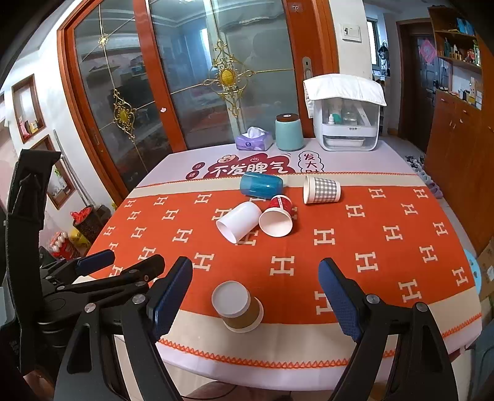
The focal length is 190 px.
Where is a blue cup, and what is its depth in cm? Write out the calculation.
Location: (254, 184)
Edges: (240, 182), (282, 189)
Size in pixels = √((282 − 240)² + (189 − 182)²) = 43 px
True size ≈ 11.7 cm
Distance = focal length × true size ÷ size in pixels = 190 × 11.7 ÷ 43 = 51.7 cm
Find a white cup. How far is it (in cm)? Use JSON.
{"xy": [235, 224], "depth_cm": 41.0}
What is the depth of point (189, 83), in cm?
72.6
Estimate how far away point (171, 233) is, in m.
0.49
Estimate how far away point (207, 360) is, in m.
0.24
